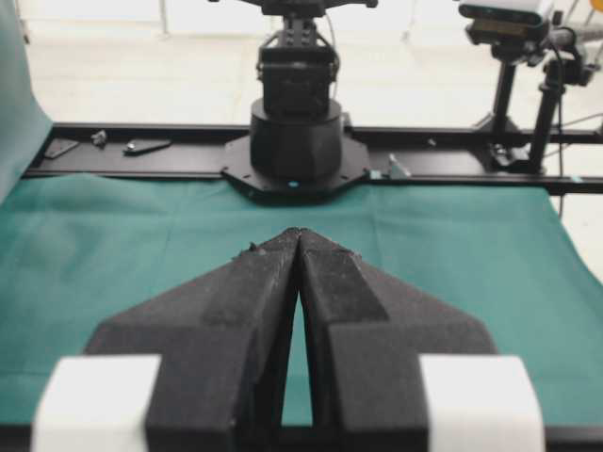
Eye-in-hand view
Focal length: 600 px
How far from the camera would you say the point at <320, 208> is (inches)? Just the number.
26.5
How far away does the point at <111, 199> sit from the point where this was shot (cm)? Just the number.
67.2
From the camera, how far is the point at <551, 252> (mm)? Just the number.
616
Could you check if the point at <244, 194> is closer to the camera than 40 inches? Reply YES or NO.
YES.
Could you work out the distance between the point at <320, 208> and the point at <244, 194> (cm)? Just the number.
9.2
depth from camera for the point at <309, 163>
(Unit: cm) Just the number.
68.0
